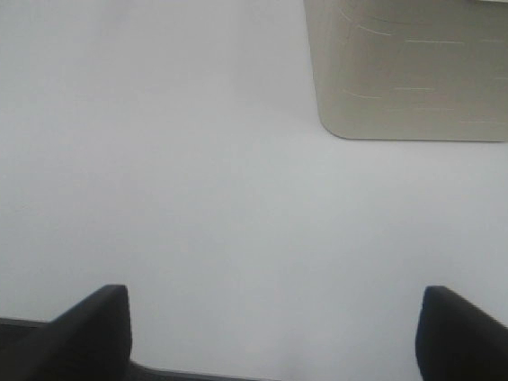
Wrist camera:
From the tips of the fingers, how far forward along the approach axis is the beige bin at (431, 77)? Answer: roughly 0.284 metres
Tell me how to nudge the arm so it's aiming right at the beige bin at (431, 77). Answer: 0.136 metres right and 0.033 metres up
